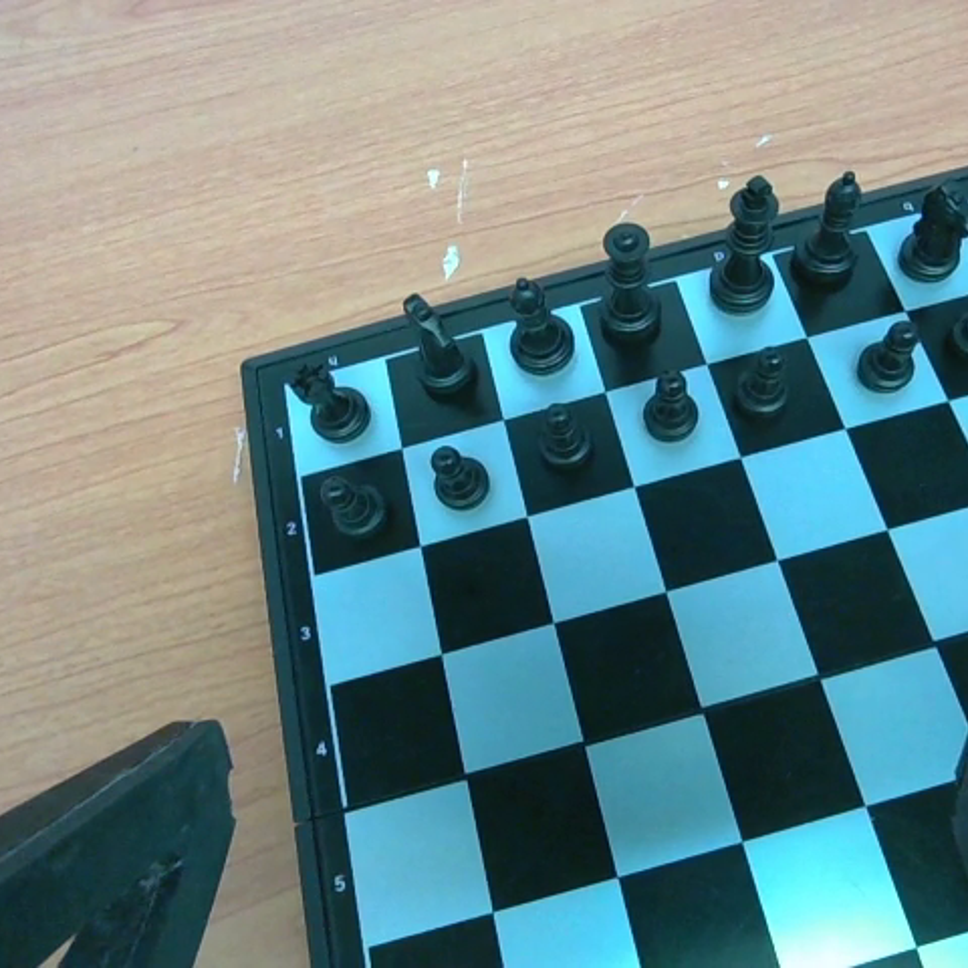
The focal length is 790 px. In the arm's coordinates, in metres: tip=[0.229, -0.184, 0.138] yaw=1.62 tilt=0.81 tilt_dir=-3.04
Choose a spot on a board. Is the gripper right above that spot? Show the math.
Board: at (640, 710)
Spot straight below the gripper: (619, 786)
Error right in the image ≈ 0.005 m
Error up in the image ≈ 0.019 m
Image right, in the arm's axes = (cos(yaw), sin(yaw)) = (cos(1.62), sin(1.62)) = (-0.049, 0.999)
Image up, in the arm's axes = (-sin(yaw), cos(yaw)) = (-0.999, -0.049)
Move = error right × image right + error up × image up = 0.005 × (-0.049, 0.999) + 0.019 × (-0.999, -0.049) = (-0.019, 0.004) m
Target = tip + move = (0.229, -0.184) + (-0.019, 0.004) = (0.210, -0.180) m
Length of the move = √((-0.019)² + 0.004²) = 0.019 m
Lined up (within 0.02 m)? 0.019 < 0.02, so yes
